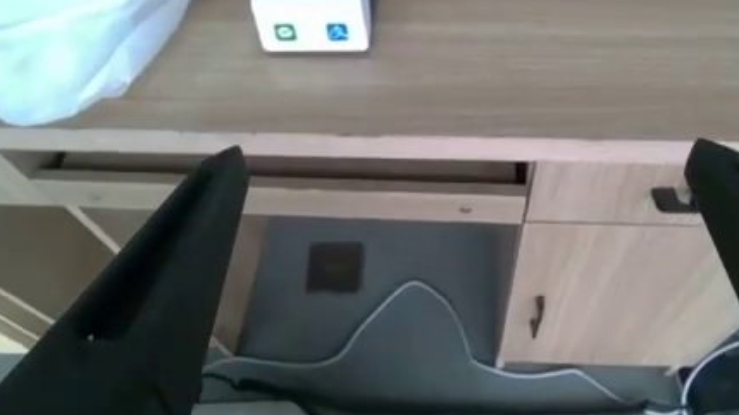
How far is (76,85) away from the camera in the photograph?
0.47 m

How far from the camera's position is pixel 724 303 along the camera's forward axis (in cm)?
68.3

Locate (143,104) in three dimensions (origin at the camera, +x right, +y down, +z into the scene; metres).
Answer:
(-0.186, -0.087, 0.480)

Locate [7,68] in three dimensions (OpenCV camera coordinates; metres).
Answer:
(-0.276, -0.108, 0.450)

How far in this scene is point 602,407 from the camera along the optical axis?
0.98 m

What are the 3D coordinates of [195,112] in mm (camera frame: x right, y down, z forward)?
(-142, -78, 472)

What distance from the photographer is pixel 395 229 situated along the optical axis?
3.751 feet

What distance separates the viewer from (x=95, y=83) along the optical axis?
0.48 m

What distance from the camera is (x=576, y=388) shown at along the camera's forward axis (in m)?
0.99

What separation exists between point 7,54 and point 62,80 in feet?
0.13

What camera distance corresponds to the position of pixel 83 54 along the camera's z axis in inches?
18.43

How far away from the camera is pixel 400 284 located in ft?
3.55

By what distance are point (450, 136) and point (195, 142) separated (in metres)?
0.21

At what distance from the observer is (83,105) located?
48.0cm

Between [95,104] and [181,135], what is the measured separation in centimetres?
8.4

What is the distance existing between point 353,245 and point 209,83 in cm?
68.1
